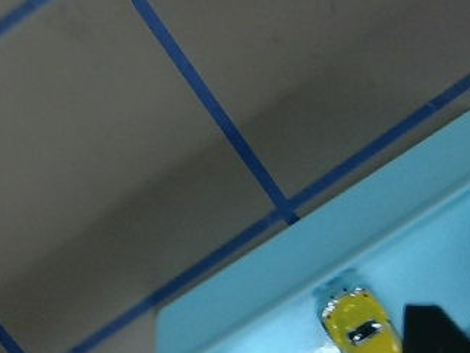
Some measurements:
1. The yellow beetle car at pixel <353, 318>: nearer than 36 in to the end effector's fingertips?
yes
